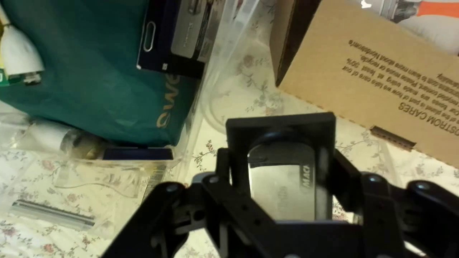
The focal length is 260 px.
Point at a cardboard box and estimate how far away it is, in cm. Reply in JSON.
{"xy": [376, 71], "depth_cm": 26.1}
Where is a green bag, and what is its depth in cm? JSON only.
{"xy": [93, 71], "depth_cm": 27.1}
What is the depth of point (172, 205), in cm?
10.4
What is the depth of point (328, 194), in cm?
15.1
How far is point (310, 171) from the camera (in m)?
0.144
